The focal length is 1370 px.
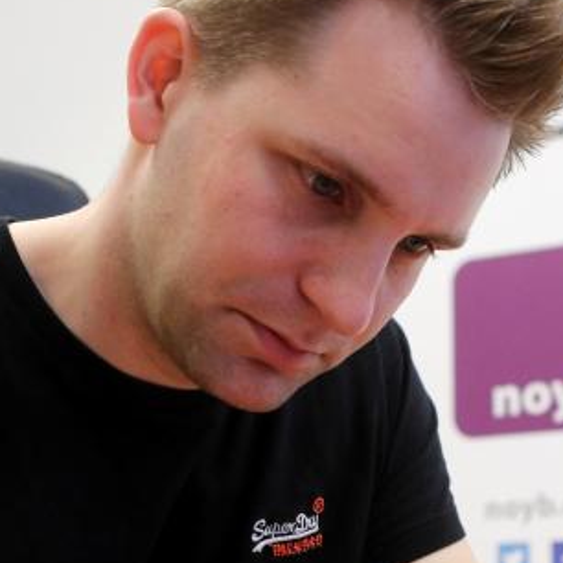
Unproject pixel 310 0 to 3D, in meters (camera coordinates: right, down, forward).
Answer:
(0.02, -0.19, 0.97)

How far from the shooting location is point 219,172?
972 millimetres

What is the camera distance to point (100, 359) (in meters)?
1.01

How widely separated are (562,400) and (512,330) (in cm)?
16

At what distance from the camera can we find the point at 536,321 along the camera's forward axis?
2274 mm

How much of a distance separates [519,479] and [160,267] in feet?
4.37

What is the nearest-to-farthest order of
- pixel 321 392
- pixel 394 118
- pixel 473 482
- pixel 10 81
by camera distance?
1. pixel 394 118
2. pixel 321 392
3. pixel 473 482
4. pixel 10 81

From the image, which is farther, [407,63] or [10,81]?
[10,81]

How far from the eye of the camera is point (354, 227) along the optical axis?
0.94 metres

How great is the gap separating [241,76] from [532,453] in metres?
1.36

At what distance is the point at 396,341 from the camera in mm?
1271

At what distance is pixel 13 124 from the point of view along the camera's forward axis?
11.0ft

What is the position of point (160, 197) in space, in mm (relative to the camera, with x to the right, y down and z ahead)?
(-88, -61, 1024)

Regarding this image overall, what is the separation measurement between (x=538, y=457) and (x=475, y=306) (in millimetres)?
304

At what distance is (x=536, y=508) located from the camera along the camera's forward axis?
218 cm

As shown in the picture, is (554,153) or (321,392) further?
(554,153)

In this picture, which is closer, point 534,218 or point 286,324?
point 286,324

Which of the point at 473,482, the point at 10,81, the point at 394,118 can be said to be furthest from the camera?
the point at 10,81

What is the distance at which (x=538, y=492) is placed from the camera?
2.18 metres

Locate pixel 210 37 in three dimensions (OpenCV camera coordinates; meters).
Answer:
(-0.05, -0.18, 1.03)

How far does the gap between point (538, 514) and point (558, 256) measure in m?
0.43

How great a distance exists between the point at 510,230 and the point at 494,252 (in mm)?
48

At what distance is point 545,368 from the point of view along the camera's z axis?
2.24 meters
